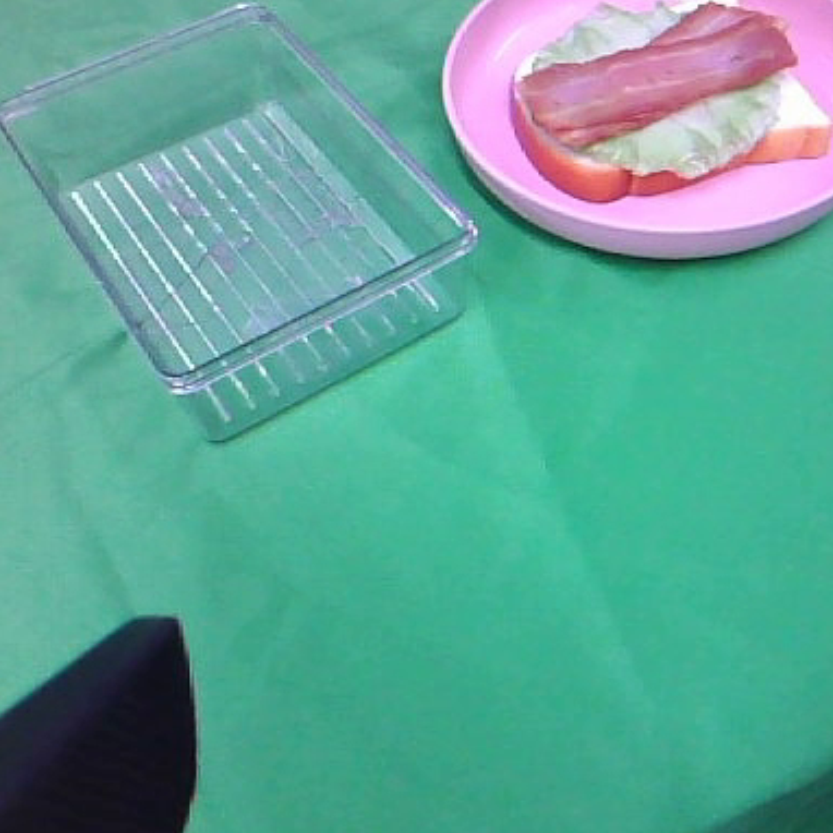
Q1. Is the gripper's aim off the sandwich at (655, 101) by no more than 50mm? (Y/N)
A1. N

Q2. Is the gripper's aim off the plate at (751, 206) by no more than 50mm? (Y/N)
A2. N

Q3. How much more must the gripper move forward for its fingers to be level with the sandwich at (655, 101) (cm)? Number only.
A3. 40.6

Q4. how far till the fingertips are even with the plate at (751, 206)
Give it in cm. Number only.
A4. 38.7

